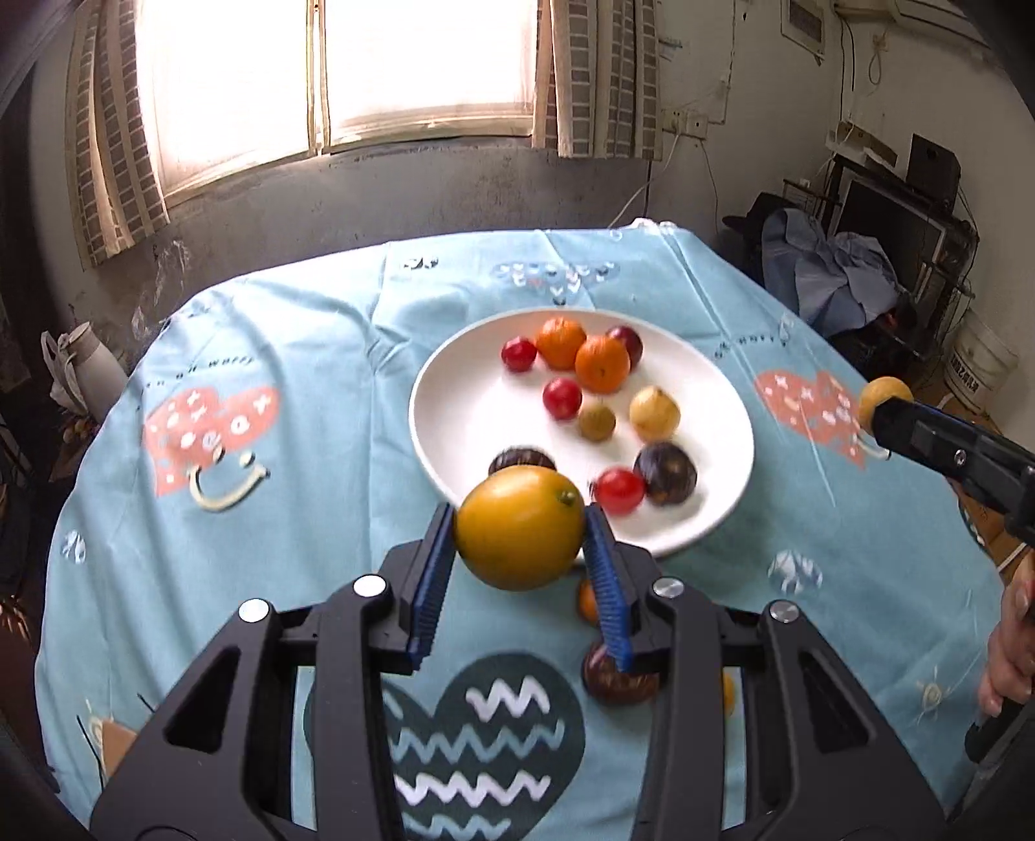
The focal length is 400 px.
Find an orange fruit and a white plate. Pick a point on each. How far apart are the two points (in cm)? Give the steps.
Orange fruit: at (558, 339), depth ≈ 33.1 cm
White plate: at (472, 410), depth ≈ 30.7 cm
Difference in the image plane ≈ 9.1 cm
Depth difference = 33.1 − 30.7 = 2.4 cm
Distance = √(difference in the image plane² + depth difference²) = √(9.1² + 2.4²) = 9.4 cm
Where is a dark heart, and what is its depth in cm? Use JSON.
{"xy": [512, 731], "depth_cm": 15.3}
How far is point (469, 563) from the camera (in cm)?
10.5
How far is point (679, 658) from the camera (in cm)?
5.6
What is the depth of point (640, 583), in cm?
8.1
